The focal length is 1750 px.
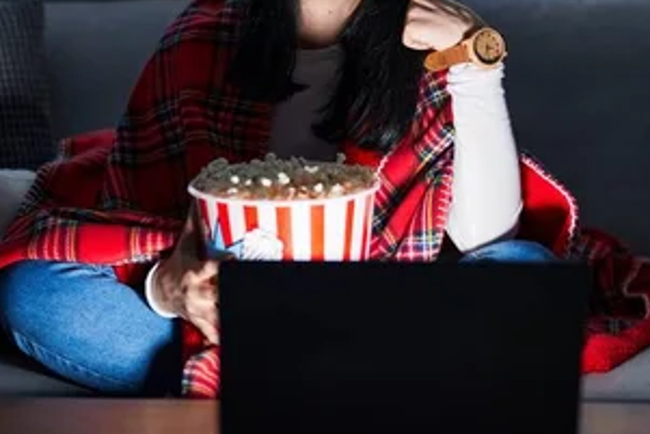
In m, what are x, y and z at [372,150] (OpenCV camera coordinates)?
(0.05, -0.07, 1.87)

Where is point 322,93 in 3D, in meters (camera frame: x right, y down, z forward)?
(0.00, -0.13, 1.91)

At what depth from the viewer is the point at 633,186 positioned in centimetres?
229

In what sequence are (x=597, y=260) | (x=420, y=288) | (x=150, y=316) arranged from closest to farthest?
(x=420, y=288)
(x=150, y=316)
(x=597, y=260)

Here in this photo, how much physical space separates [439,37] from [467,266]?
0.58m

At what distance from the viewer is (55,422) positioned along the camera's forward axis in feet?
4.73

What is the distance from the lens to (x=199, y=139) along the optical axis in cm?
191

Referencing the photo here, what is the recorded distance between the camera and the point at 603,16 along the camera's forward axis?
2.37 metres

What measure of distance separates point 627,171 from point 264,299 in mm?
1158

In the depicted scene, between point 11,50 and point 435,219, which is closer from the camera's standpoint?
point 435,219

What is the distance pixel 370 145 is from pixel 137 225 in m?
0.26

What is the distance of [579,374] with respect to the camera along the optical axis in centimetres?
124

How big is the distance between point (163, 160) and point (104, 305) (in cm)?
19

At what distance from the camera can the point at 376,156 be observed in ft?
6.15

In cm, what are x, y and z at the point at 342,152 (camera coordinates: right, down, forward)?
(2, -7, 189)

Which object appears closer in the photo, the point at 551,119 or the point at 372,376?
the point at 372,376

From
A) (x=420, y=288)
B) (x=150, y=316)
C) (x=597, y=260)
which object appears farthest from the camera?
(x=597, y=260)

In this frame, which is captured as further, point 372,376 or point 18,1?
point 18,1

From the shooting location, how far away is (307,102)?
1921 mm

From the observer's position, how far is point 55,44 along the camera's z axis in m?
2.37

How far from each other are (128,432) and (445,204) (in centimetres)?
58

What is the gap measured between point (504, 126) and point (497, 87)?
0.05 meters

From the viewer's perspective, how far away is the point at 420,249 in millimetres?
1880
